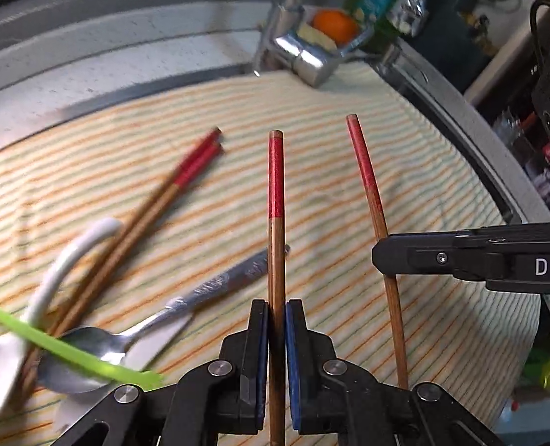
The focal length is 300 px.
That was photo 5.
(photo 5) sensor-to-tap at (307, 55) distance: 27.4 cm.
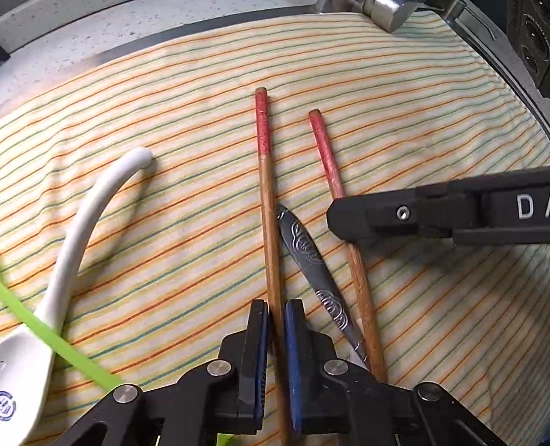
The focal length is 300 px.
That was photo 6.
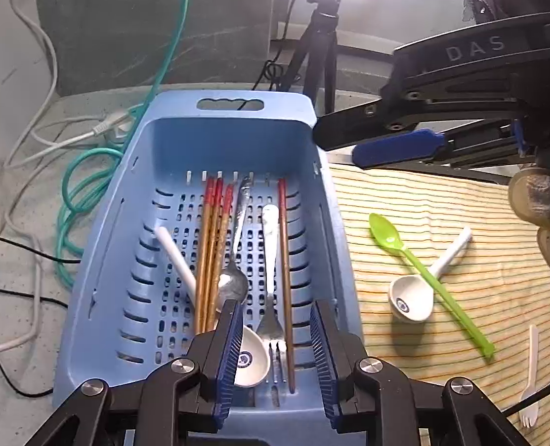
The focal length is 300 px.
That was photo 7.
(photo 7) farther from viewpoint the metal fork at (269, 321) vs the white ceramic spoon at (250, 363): The metal fork.
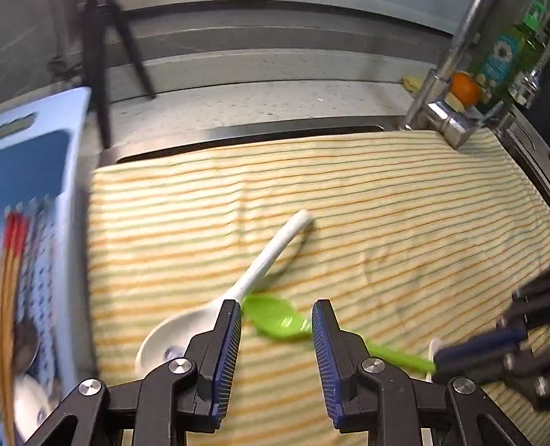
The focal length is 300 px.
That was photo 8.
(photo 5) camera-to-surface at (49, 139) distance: 17.6 cm.
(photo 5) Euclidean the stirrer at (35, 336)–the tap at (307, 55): 31.9 cm.
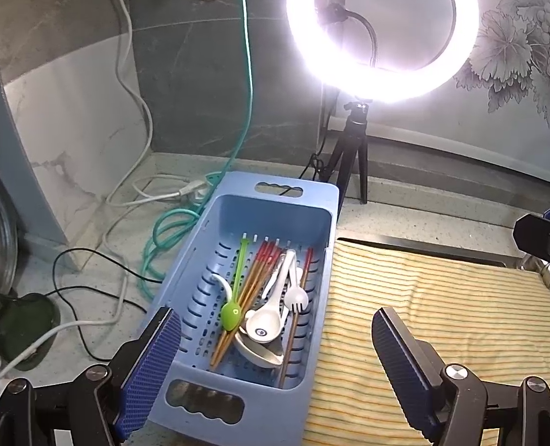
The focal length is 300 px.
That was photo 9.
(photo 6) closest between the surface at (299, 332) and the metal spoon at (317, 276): The surface at (299, 332).
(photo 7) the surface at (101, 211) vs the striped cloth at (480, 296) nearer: The surface at (101, 211).
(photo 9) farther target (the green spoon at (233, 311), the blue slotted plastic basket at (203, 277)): The blue slotted plastic basket.
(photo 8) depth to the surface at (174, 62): 33.4 cm.
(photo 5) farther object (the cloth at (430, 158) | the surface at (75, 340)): The cloth at (430, 158).
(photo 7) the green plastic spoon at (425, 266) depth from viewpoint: 24.4 cm.
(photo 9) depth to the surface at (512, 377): 26.0 cm.
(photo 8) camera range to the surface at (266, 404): 16.4 cm.
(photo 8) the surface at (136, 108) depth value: 34.2 cm.
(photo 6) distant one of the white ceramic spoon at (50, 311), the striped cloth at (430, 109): The striped cloth.
